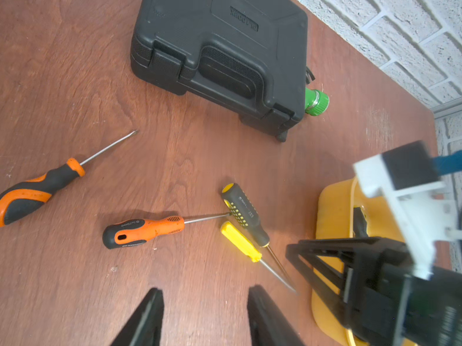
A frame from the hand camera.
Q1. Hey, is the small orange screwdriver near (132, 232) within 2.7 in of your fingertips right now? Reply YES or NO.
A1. NO

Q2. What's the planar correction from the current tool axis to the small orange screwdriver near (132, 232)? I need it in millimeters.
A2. The gripper should go 75 mm left and 45 mm down.

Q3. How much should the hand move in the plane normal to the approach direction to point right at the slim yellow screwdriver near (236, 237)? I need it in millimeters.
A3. In the gripper's frame, pointing the fingers straight at the slim yellow screwdriver near (236, 237) calls for a shift of 37 mm right and 88 mm down.

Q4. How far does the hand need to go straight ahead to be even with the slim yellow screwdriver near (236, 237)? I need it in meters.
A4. Roughly 0.135 m.

